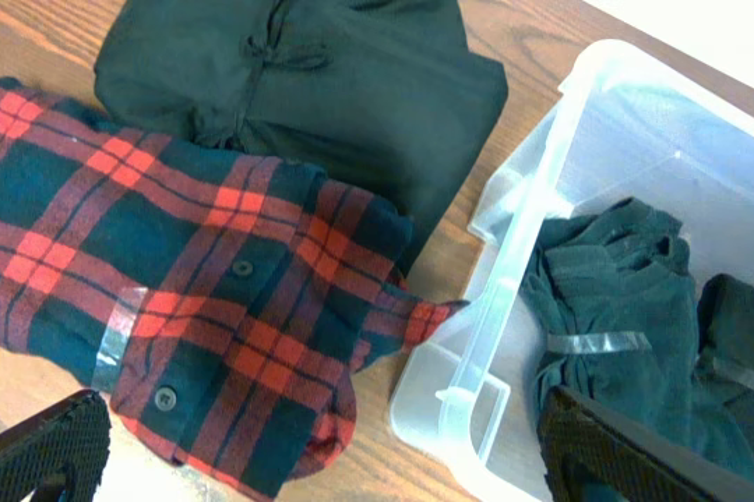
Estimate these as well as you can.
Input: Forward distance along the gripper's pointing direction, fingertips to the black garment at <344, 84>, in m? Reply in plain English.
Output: To be level with the black garment at <344, 84>, the gripper must still advance 0.274 m.
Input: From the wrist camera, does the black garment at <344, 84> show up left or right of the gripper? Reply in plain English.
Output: Horizontally, the black garment at <344, 84> is offset from the gripper to the right.
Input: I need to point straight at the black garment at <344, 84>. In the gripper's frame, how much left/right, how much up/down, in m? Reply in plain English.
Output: The sideways and vertical offset from the gripper's axis to the black garment at <344, 84> is 0.022 m to the right and 0.037 m up.
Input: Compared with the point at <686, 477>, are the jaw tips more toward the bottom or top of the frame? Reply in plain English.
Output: The jaw tips are nearer the top of the frame than the point at <686, 477>.
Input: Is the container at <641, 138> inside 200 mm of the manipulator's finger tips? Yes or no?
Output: no
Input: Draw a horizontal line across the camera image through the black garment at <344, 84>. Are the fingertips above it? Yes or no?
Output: No.
